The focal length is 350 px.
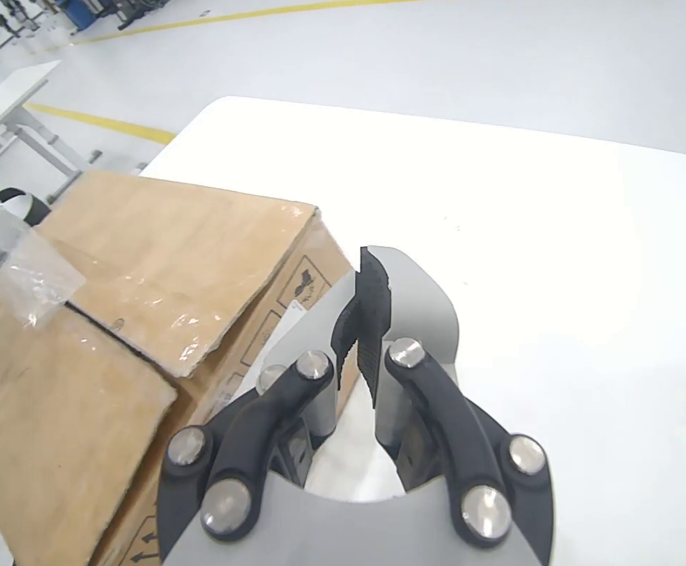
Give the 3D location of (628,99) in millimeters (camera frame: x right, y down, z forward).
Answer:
(973, -629, 1044)

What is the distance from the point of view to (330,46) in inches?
77.99

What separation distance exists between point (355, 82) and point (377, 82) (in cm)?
13.2

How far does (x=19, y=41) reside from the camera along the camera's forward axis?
4.825 meters

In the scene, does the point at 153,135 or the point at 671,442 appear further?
the point at 153,135

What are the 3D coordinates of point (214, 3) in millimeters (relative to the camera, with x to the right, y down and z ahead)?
(-1302, -2799, 3315)

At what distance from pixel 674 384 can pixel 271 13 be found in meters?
3.339

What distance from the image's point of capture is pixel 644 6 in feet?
4.053

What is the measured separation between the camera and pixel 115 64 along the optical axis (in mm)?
3444

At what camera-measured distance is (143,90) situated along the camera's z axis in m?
2.729

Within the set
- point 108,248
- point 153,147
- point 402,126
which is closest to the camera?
point 108,248

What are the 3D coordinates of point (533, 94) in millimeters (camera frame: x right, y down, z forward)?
(717, -719, 1217)

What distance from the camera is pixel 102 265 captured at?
10.32 inches

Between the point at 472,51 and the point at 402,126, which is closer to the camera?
the point at 402,126

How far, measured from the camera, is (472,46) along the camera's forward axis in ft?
4.911

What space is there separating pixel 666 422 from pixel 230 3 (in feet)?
13.809

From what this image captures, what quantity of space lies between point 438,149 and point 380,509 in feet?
1.413

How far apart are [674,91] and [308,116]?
130.0cm

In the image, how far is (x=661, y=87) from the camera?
1016 mm

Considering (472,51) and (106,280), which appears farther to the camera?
(472,51)

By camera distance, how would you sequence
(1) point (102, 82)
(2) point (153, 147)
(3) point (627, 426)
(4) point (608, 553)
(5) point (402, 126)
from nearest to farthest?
(4) point (608, 553), (3) point (627, 426), (5) point (402, 126), (2) point (153, 147), (1) point (102, 82)

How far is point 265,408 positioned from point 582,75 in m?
1.643

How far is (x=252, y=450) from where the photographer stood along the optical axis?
0.223 ft
